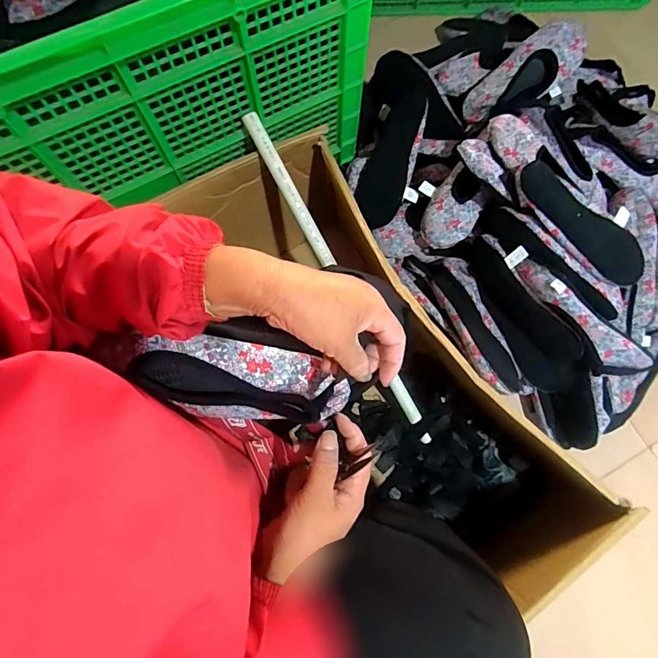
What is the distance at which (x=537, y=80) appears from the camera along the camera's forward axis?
80.4 cm

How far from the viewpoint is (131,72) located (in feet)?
1.689

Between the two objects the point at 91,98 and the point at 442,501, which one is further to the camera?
the point at 442,501

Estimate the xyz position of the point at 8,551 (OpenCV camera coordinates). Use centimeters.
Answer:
(-13.8, 9.6, 18.2)

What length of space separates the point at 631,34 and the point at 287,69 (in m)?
1.123

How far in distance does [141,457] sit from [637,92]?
130.3 cm

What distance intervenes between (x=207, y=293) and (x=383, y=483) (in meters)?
0.605

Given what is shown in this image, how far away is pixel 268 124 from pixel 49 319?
1.709 feet

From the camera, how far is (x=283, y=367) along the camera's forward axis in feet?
1.258

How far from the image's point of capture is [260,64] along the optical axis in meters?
0.596

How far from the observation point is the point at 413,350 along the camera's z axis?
86.2 cm

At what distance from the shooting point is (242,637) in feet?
0.894

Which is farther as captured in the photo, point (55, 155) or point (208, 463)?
point (55, 155)

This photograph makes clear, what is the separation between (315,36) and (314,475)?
59.4cm

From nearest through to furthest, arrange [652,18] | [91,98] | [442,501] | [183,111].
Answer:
[91,98], [183,111], [442,501], [652,18]

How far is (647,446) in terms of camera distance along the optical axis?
0.855 m

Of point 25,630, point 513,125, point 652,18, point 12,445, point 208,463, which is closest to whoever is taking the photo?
point 25,630

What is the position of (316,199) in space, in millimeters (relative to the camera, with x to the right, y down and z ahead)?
(-24, -245, 799)

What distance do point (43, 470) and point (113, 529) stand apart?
47 mm

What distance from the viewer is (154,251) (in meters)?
0.301

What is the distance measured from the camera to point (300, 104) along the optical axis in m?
0.697

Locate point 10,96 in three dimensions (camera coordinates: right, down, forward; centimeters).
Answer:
(-35.1, -25.6, 46.4)

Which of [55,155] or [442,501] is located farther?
[442,501]
